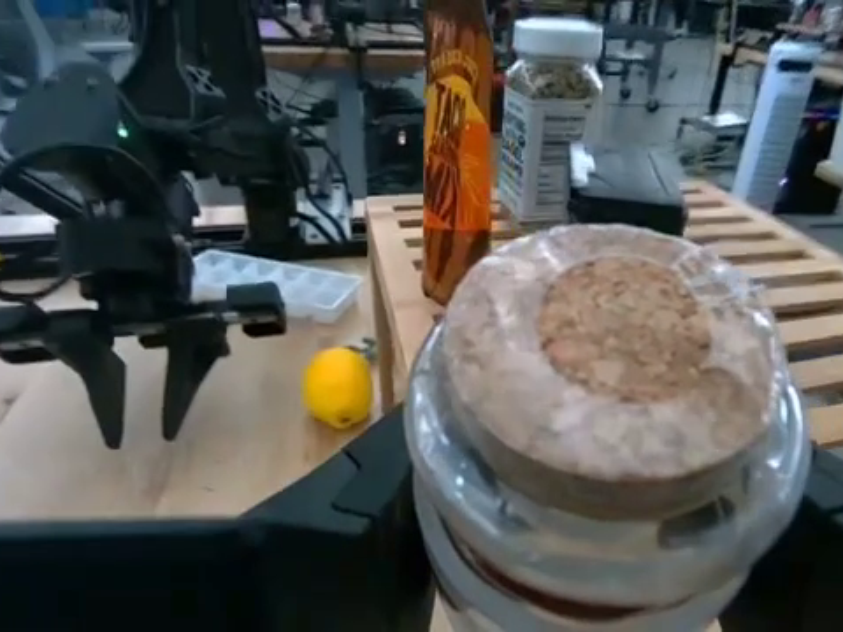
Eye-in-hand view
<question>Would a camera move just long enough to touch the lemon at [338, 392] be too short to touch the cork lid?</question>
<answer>no</answer>
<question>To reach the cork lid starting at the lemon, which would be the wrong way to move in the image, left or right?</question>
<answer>left</answer>
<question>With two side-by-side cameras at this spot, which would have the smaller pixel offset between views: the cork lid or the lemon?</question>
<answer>the lemon</answer>
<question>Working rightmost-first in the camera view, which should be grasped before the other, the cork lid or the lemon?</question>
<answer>the cork lid</answer>
